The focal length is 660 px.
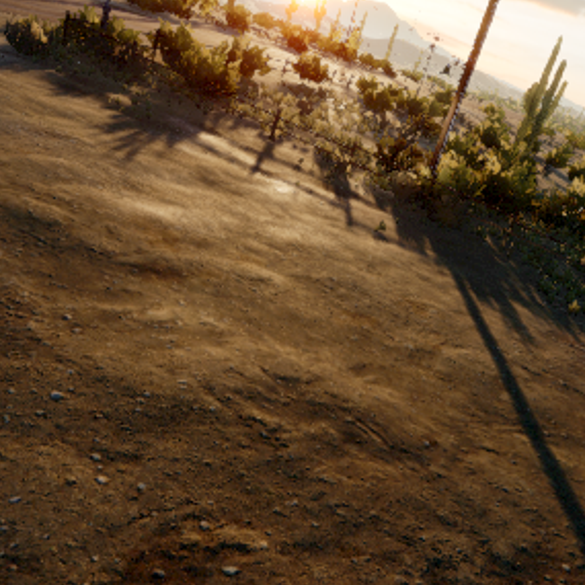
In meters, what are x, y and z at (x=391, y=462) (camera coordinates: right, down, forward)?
(0.99, 1.70, 6.27)

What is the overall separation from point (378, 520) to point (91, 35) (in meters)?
21.6

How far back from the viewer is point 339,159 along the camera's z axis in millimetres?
18990

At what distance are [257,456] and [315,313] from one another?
3.66 m

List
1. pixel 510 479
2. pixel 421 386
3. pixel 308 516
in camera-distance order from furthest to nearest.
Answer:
pixel 421 386, pixel 510 479, pixel 308 516

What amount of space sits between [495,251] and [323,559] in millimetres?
13379

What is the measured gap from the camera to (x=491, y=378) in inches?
351

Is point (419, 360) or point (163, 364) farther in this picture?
point (419, 360)

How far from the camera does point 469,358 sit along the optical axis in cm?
934

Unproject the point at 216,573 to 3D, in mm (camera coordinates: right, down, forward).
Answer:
(-511, 1956, 4459)

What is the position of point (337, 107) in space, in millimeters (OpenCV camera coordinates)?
(2347, -8443, 31986)

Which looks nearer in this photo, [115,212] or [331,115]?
[115,212]

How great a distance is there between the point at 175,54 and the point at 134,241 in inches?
734

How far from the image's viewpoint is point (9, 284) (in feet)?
24.5

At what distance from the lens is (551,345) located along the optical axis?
1119cm

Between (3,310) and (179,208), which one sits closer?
(3,310)

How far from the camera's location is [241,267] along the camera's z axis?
9.88 meters

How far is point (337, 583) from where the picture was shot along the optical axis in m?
4.61

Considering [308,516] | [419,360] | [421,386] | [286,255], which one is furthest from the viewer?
[286,255]

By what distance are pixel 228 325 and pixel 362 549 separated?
3680mm

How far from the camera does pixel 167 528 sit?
15.6ft

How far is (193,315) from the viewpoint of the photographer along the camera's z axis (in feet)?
26.4

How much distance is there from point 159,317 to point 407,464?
10.8 ft
